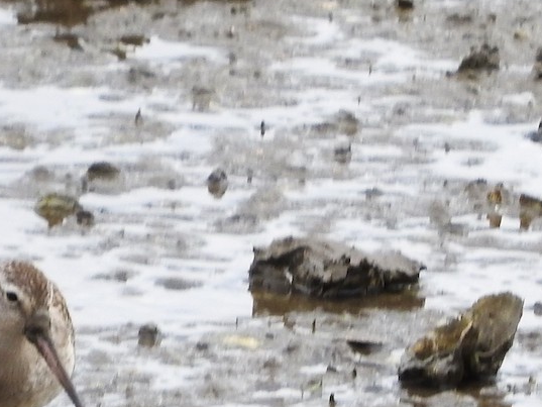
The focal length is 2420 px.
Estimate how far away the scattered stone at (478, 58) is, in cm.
1335.2
